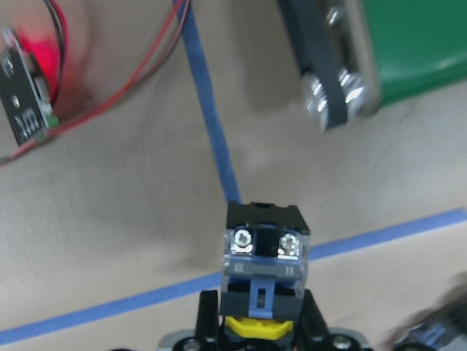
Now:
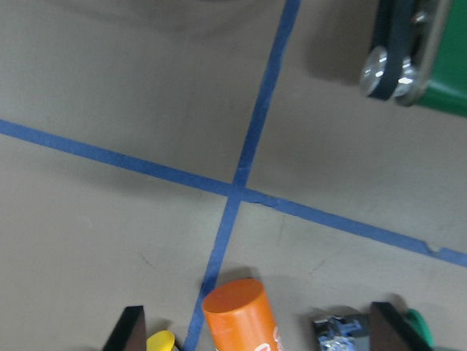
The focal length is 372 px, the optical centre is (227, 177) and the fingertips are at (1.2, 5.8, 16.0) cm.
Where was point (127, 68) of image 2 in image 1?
[80, 220]
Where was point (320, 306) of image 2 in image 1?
[395, 324]
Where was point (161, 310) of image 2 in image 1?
out of view
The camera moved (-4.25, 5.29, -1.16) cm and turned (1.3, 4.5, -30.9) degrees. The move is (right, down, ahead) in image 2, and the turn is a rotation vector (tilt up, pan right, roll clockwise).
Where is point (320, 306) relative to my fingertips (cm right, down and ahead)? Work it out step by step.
In image 1: (395, 324)
Lens distortion: small
Without the rotation = (395, 324) rotated by (-1.3, -4.5, 30.9) degrees = (265, 387)
Parallax in y = 387 − 306 = 81 px
Pixels from centre = 387 − 177 = 210 px
Depth = (focal length × move down − pixels from centre × move ahead) / parallax = (372 × 5.29 − 210 × (-1.16)) / 81 = (1967.88 − (-243.6)) / 81 = 2211.48 / 81 = 27.3 cm
Right of the camera = (x − centre x) × depth / focal length = (320 − 227) × 27.3 / 372 = 6.8 cm
Down from the camera = (y − centre y) × depth / focal length = (306 − 177) × 27.3 / 372 = 9.5 cm
Offset = (right, down, depth) − fingertips = (6.8, 9.5, 27.3) − (1.2, 5.8, 16.0) = (5.6, 3.7, 11.3) cm
Would closing now pinch that exact spot? no
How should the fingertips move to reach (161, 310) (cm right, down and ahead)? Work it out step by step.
In image 1: out of view, so can't triangulate
Depth by eye ≈ 27.4 cm
Right of the camera = (x − centre x) × depth / focal length = (161 − 227) × 27.4 / 372 = -4.9 cm
Down from the camera = (y − centre y) × depth / focal length = (310 − 177) × 27.4 / 372 = 9.8 cm
Offset = (right, down, depth) − fingertips = (-4.9, 9.8, 27.4) − (1.2, 5.8, 16.0) = (-6.1, 4.0, 11.4) cm
Would closing now pinch that exact spot? no
